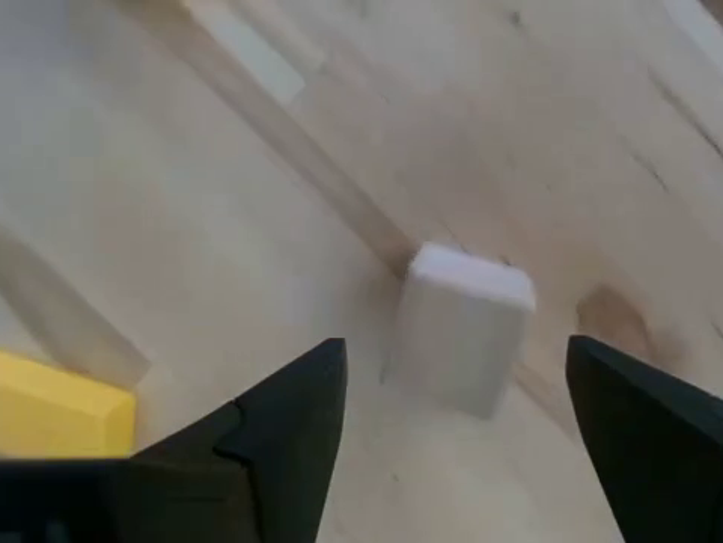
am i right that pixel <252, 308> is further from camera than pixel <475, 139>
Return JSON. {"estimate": true}
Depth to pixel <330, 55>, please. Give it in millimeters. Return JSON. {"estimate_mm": 130}
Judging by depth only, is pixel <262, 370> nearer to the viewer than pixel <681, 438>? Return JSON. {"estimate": false}
